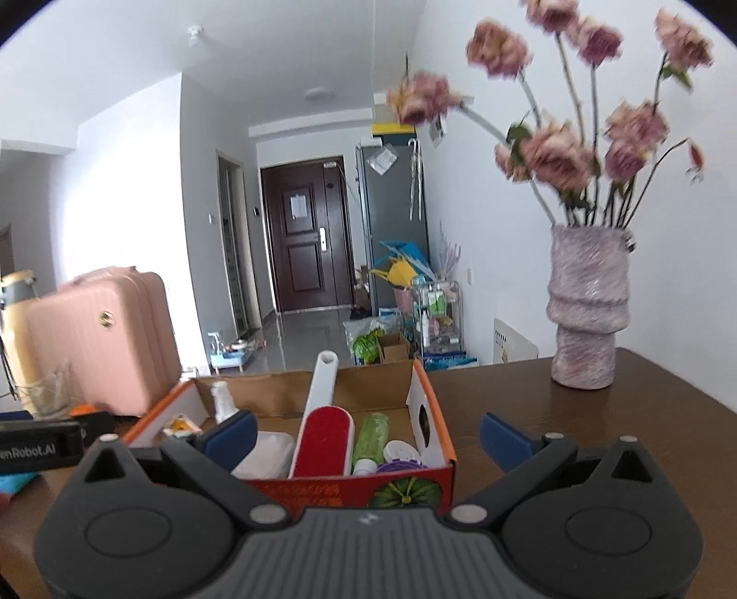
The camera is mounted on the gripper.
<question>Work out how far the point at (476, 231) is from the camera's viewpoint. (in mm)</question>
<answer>1600</answer>
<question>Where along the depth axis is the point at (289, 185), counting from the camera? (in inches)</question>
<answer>172.2</answer>
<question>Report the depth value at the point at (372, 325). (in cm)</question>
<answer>279.8</answer>
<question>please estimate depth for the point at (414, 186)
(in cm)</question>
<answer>279.5</answer>
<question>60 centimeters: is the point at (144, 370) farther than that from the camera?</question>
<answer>no</answer>
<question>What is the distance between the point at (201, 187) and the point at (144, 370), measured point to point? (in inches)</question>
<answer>114.8</answer>
